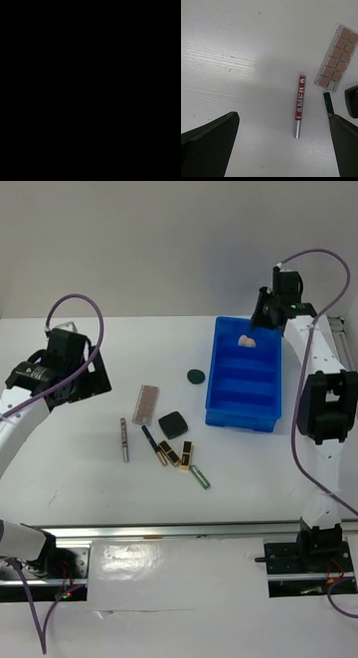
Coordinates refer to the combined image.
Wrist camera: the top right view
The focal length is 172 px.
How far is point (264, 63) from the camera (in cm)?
33.3
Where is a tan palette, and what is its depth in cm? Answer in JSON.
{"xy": [337, 57], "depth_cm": 34.2}
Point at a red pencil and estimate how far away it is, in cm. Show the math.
Pixel: (299, 105)
Edge pixels: (296, 137), (302, 75)
Size in the image = sqrt((302 - 296)**2 + (137 - 75)**2) = 62 px
Actual size ~ 13.0 cm
Depth = focal length * actual size / size in the image = 172 * 13.0 / 62 = 36.1 cm
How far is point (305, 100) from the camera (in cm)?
35.7
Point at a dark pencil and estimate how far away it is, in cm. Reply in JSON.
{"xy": [327, 103], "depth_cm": 35.8}
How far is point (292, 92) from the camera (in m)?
0.350
